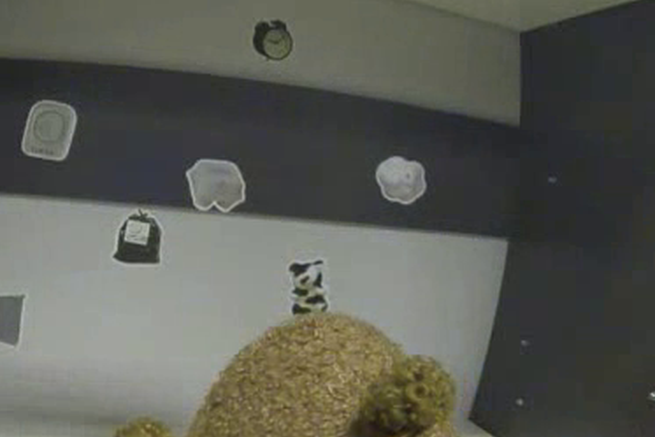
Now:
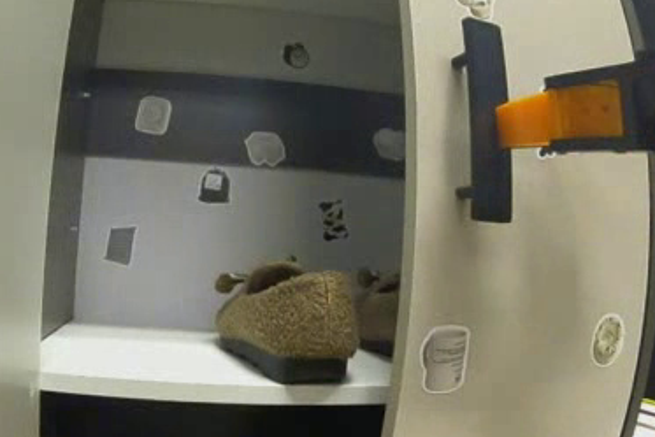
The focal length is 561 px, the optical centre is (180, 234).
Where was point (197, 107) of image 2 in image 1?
[120, 121]
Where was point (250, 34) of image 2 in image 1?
[206, 3]
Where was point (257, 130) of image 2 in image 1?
[206, 157]
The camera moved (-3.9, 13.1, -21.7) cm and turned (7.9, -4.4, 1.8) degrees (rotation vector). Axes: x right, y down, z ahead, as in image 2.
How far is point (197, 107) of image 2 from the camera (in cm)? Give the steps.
Same point in image 1: (120, 121)
Lens distortion: too large to triangulate
Depth ≈ 65.6 cm
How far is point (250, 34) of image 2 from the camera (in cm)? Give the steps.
Same point in image 1: (206, 3)
Lens distortion: too large to triangulate
Depth ≈ 65.6 cm
